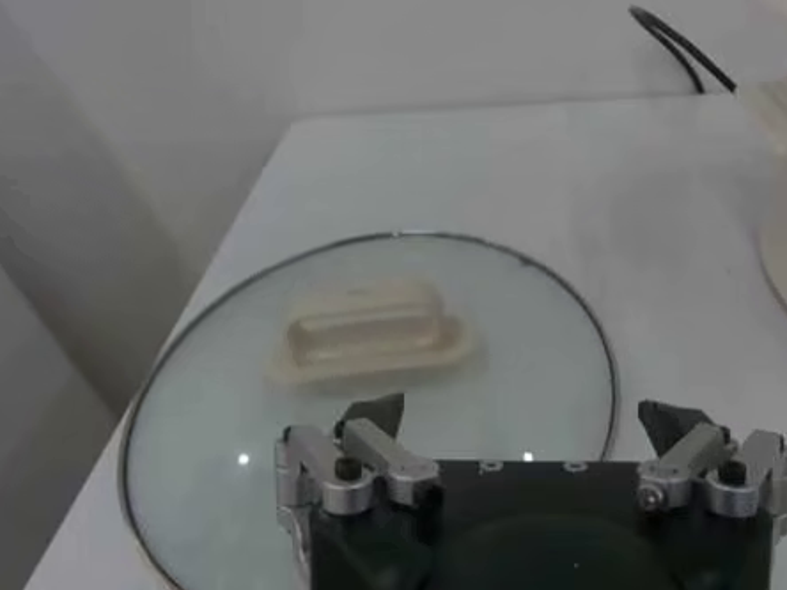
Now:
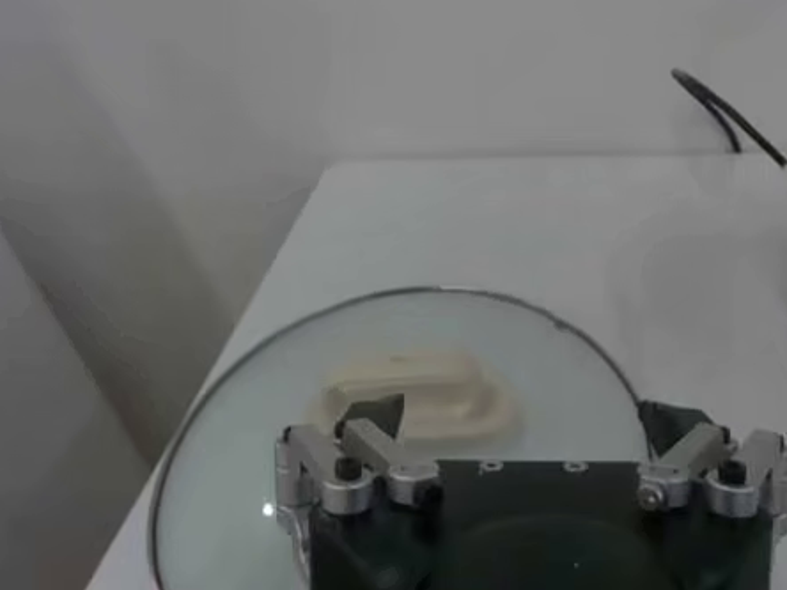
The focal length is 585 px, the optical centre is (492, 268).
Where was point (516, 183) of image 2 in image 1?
[479, 131]
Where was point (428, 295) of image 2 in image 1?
[391, 240]
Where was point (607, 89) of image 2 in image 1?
[565, 31]
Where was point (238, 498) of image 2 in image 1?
[206, 441]
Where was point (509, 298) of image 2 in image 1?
[473, 239]
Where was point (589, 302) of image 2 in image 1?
[552, 240]
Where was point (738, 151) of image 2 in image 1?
[701, 92]
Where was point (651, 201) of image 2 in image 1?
[613, 142]
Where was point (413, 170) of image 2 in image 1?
[374, 123]
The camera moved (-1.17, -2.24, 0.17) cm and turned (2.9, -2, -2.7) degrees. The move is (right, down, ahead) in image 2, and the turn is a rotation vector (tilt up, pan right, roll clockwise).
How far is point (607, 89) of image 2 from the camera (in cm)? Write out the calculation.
In image 1: (565, 31)
Lens distortion: small
Without the rotation = (565, 31) rotated by (-2.9, 2, 2.7) degrees = (595, 68)
Disparity in y = 68 - 89 = -21 px
Pixels from centre = 68 - 268 = -200 px
Depth = (focal length * move down - pixels from centre * move ahead) / disparity = (585 * (-2.24) - (-200) * 0.17) / (-21) = (-1310.4 - (-34)) / (-21) = -1276.4 / (-21) = 60.8 cm
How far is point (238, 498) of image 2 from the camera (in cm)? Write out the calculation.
In image 1: (206, 441)
Lens distortion: small
Without the rotation = (206, 441) rotated by (-2.9, 2, 2.7) degrees = (218, 457)
Disparity in y = 457 - 498 = -41 px
Pixels from centre = 457 - 268 = 189 px
Depth = (focal length * move down - pixels from centre * move ahead) / disparity = (585 * (-2.24) - 189 * 0.17) / (-41) = (-1310.4 - 32.13) / (-41) = -1342.53 / (-41) = 32.7 cm
